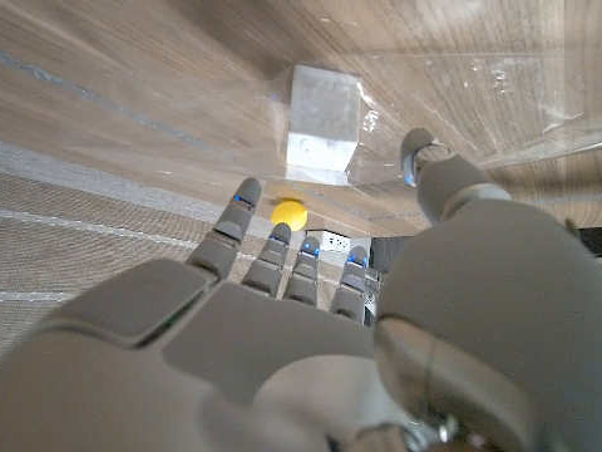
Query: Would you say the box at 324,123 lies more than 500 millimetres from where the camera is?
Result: Nope.
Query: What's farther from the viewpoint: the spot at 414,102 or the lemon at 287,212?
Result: The lemon at 287,212.
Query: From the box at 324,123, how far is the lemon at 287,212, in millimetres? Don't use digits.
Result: Three hundred thirty-six millimetres.
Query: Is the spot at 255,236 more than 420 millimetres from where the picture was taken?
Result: Yep.
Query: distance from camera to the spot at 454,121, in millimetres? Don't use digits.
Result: Two hundred fifty-one millimetres.
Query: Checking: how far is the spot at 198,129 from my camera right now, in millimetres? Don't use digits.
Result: Three hundred seventeen millimetres.
